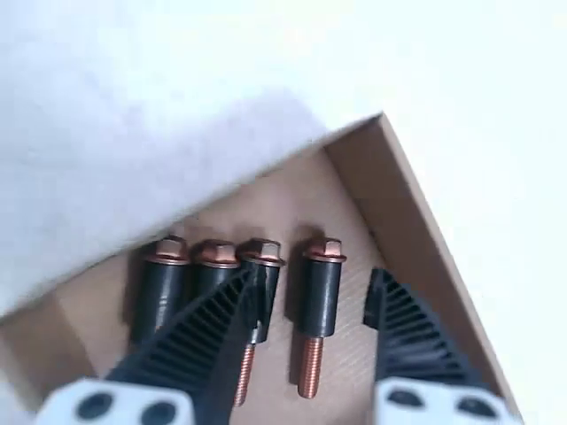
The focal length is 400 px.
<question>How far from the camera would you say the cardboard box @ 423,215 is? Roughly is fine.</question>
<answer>About 0.16 meters.</answer>
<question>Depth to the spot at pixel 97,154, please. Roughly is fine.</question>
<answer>About 0.16 meters.</answer>
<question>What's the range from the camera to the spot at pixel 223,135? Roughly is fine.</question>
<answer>About 0.18 meters.</answer>
